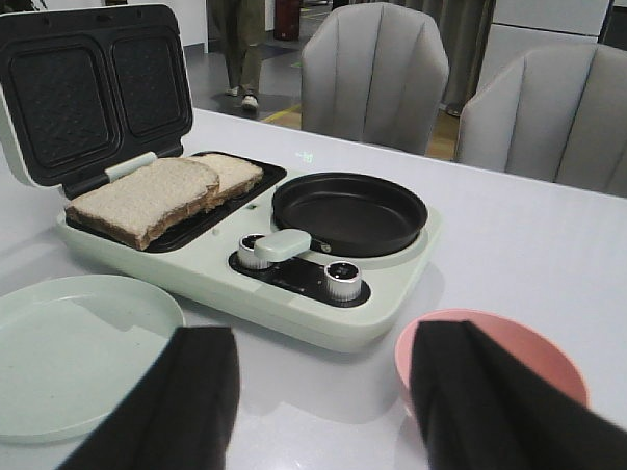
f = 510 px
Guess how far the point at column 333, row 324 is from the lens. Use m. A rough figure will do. 0.40 m.
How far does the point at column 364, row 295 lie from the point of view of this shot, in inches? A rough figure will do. 17 in.
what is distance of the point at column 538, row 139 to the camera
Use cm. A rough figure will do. 124 cm.
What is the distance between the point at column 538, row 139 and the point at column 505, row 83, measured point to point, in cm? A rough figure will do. 16 cm.
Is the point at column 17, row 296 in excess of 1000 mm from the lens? No.
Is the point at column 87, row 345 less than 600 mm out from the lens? Yes.
